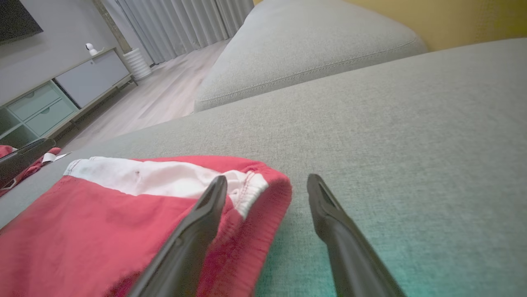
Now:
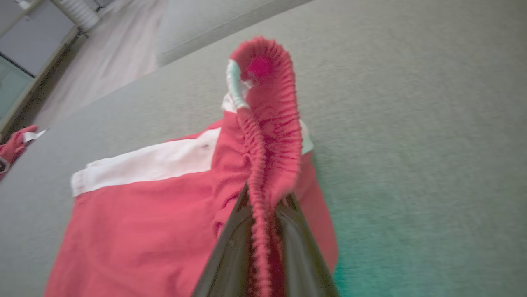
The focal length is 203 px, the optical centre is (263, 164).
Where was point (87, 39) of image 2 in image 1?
[136, 86]
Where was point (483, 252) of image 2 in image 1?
out of view
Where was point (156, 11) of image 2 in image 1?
[201, 73]
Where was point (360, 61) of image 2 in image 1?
[444, 124]
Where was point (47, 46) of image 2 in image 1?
[100, 85]
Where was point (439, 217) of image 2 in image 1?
out of view
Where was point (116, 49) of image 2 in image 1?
[159, 97]
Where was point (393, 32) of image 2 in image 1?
[477, 98]
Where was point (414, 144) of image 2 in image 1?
out of view
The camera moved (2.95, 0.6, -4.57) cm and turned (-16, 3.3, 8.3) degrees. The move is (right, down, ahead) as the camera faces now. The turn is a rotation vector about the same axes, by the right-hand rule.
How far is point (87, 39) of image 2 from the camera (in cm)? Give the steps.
Match in image 1: (136, 86)
Lens distortion: too large to triangulate
Depth ≈ 224.3 cm
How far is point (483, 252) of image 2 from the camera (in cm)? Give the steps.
Match in image 1: out of view, so can't triangulate
Depth ≈ 10.3 cm
